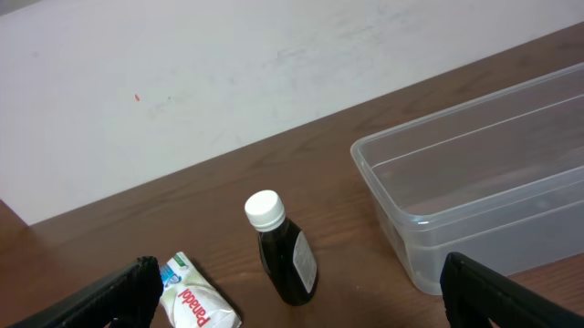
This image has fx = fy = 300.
Looking from the camera, where would a wedge on the dark bottle at (288, 262) stop it from drifting sideways into the white packet at (197, 309), right or left?
A. right
B. left
B
If a level laser beam moves downward across the image from its top, which of the white cap at (265, 206) or the dark bottle at (288, 262) does it cross first?
A. the white cap
B. the dark bottle
A
Which direction, right or left, would a camera pan that heads away from the white packet at (197, 309)?
A. left
B. right
B
